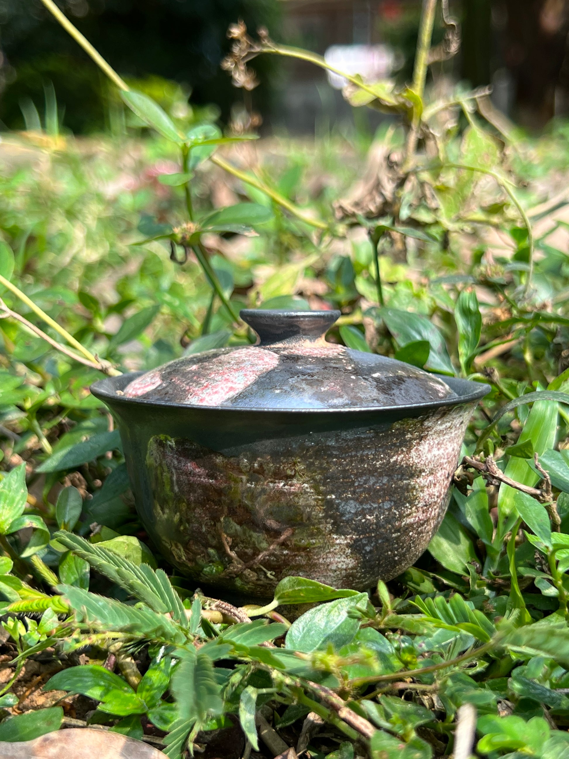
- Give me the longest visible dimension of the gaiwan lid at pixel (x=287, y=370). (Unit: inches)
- 3.1 inches
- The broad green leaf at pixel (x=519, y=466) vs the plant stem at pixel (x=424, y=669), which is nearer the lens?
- The plant stem
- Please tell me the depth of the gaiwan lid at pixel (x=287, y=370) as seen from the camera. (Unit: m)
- 0.251 metres
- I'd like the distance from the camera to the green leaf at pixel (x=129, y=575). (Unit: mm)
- 231 millimetres
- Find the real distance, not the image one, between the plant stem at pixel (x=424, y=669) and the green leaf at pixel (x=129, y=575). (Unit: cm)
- 6.7 centimetres
